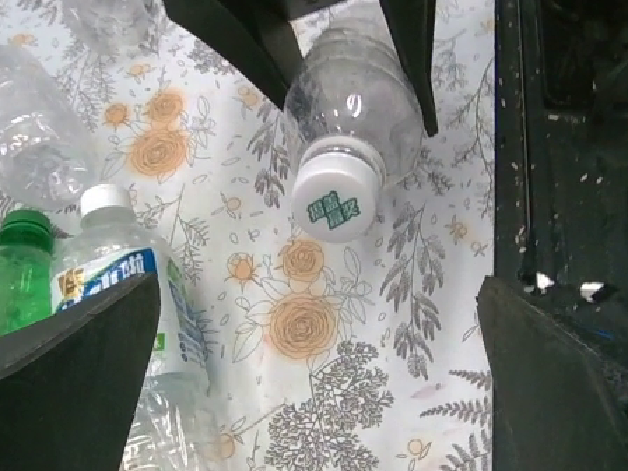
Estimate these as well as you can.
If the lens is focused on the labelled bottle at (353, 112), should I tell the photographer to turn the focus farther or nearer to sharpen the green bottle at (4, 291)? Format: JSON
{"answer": "farther"}

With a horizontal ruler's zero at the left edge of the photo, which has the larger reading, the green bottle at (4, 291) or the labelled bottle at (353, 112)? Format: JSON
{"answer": "the labelled bottle"}

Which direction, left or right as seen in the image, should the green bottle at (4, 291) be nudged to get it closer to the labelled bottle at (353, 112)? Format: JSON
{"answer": "right"}

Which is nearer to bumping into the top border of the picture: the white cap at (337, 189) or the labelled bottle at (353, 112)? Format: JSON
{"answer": "the labelled bottle"}

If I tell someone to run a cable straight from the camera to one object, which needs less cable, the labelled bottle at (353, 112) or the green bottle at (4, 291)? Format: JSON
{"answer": "the labelled bottle"}

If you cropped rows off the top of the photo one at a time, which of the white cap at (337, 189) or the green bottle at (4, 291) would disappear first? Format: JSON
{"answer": "the white cap"}

